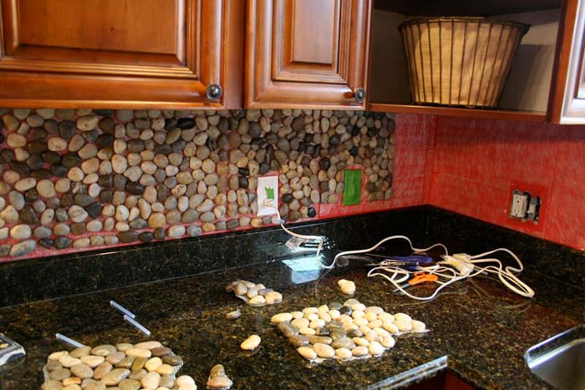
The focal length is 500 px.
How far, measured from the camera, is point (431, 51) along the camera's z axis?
1.23 m

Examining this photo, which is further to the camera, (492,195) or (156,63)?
(492,195)

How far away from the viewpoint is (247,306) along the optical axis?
1189mm

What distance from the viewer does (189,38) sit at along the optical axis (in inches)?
35.2

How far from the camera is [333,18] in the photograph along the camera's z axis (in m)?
1.05

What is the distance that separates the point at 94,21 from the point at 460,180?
4.22ft

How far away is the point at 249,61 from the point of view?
97 centimetres

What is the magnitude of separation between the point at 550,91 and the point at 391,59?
23.5 inches

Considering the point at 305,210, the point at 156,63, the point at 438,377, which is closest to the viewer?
the point at 156,63

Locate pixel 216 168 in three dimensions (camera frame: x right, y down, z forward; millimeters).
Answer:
(-206, -72, 1335)

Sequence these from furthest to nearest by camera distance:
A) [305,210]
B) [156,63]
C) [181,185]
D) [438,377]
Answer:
1. [305,210]
2. [181,185]
3. [438,377]
4. [156,63]

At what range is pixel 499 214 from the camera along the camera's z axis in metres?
1.58

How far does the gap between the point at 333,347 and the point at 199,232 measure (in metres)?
0.52

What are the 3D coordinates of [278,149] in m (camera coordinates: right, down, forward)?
(-0.04, -0.13, 1.43)

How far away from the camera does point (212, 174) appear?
1.33 metres

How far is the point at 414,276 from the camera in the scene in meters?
1.41

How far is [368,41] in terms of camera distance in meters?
1.13

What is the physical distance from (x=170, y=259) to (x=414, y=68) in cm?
82

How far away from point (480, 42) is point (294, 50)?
1.53 ft

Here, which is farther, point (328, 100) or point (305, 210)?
point (305, 210)

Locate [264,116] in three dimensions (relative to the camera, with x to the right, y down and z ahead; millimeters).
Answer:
(-78, -220, 1386)

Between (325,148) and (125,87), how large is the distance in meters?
0.78
